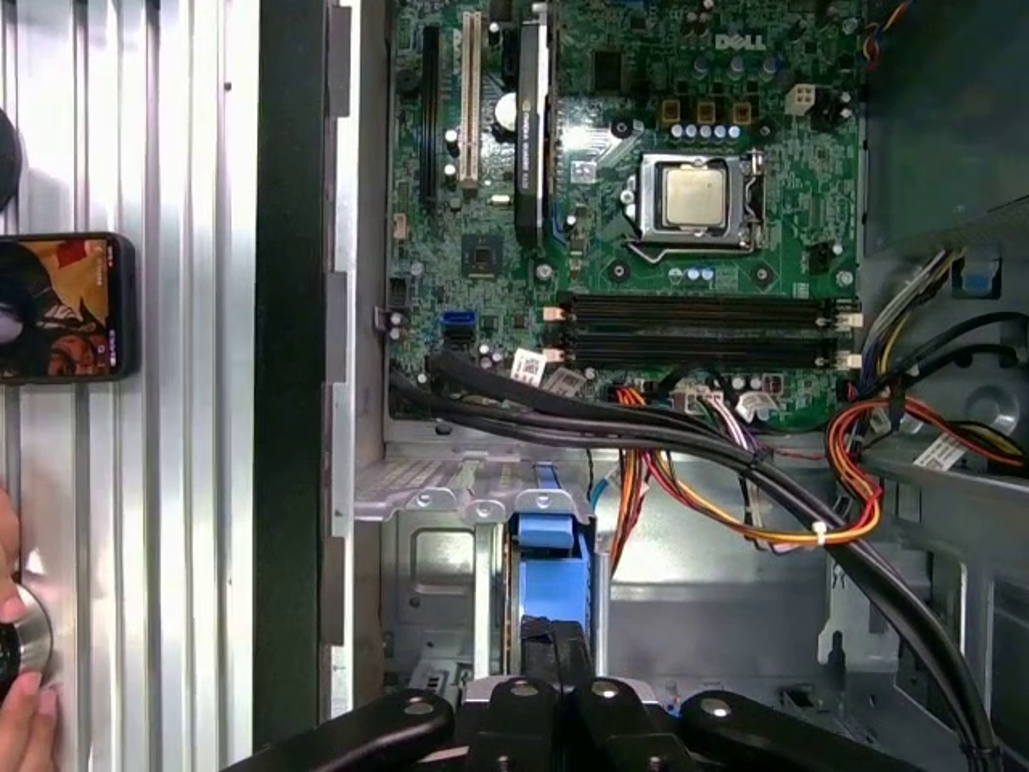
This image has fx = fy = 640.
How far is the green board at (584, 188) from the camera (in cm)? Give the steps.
Physical span ~ 24.3 cm
Edge pixels: (391, 188), (857, 188)
Span in pixels = 857 - 391 = 466 px
Distance = focal length * physical span / span in pixels = 640 * 24.3 / 466 = 33.4 cm
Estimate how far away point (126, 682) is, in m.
0.354
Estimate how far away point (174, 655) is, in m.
0.354
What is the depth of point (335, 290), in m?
0.181
